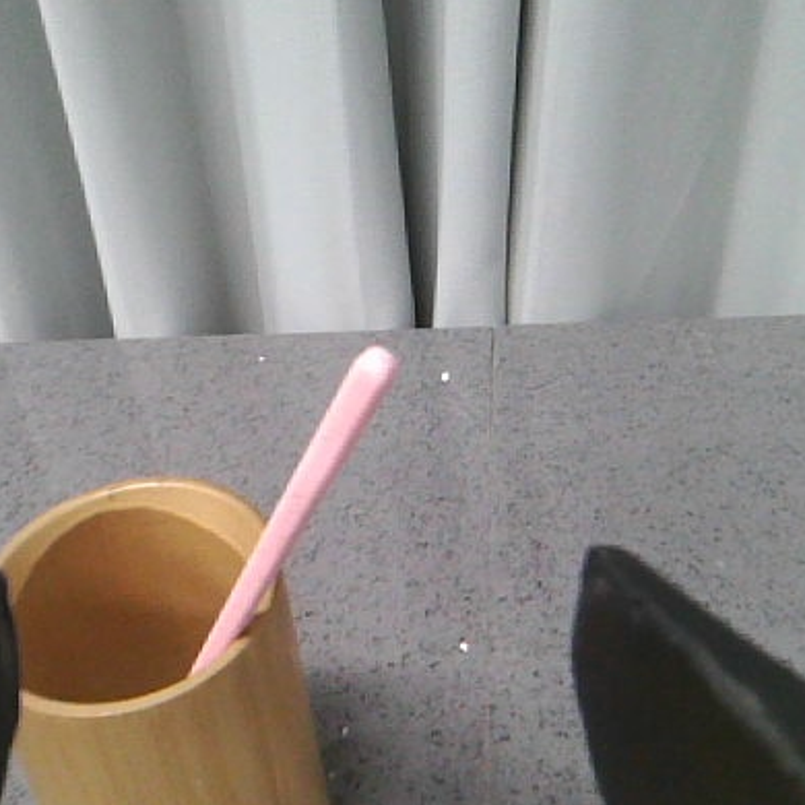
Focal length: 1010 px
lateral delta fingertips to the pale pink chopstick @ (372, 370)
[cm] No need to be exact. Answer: 1 cm to the right
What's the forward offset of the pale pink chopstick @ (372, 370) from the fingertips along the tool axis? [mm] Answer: about 66 mm
